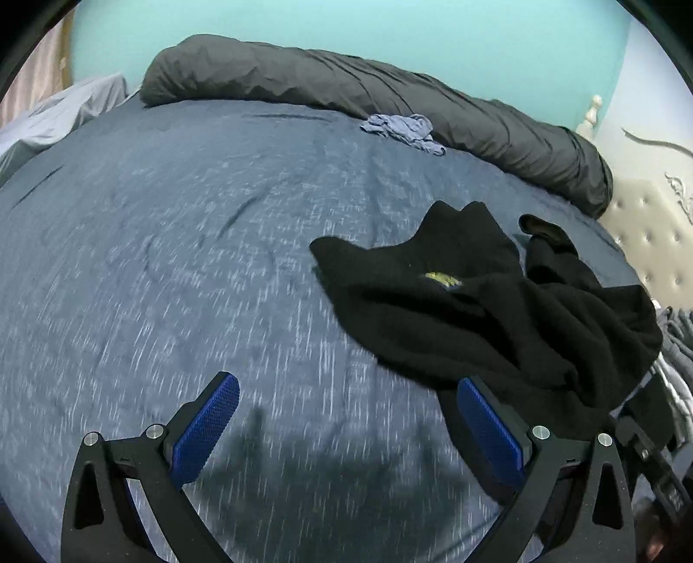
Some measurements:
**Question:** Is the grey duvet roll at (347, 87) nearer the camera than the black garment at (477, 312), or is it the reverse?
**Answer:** The black garment

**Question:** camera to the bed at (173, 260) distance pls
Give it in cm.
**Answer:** 19.3 centimetres

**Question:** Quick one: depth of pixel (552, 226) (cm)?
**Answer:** 32.4 centimetres

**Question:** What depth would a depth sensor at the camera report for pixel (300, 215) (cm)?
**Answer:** 27.0 centimetres

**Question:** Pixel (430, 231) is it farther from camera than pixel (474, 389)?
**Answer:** Yes

